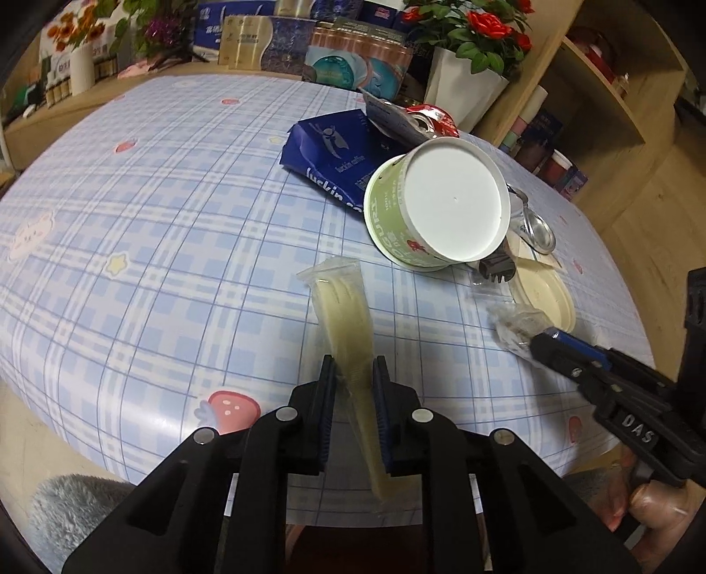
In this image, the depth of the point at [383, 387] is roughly 9.5 centimetres.
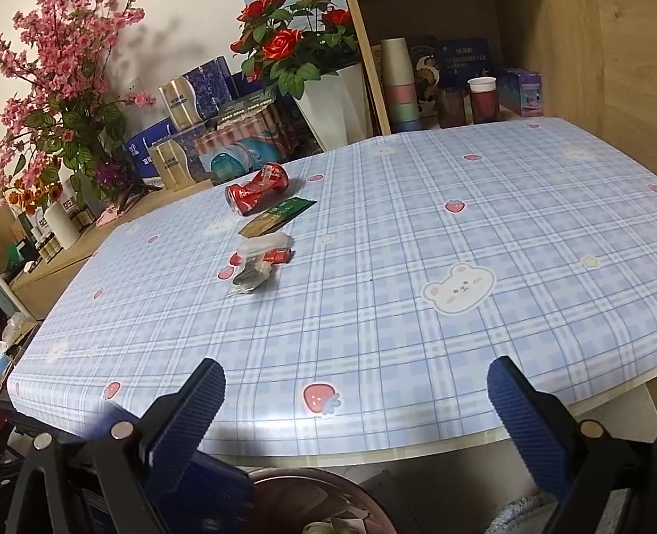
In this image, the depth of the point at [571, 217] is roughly 29.3 centimetres.
